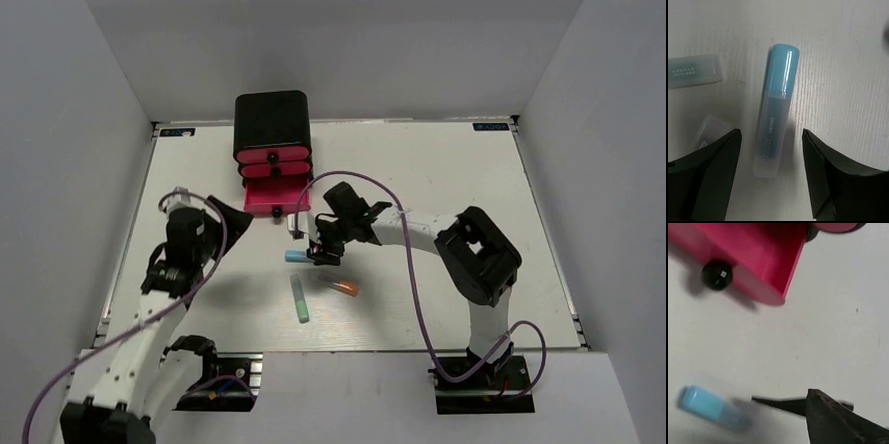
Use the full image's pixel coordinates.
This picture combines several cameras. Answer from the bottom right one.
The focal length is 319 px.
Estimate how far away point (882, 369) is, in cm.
64.6
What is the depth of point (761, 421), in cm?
40.2
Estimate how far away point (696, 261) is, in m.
0.322
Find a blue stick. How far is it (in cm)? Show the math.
Location: (713, 408)
Endpoints: (711, 420), (721, 399)
Size in pixels = √((721 − 711)² + (420 − 399)²) = 23 px
Actual size ≈ 2.4 cm
Depth = focal length × actual size / size in pixels = 319 × 2.4 / 23 = 33.3 cm
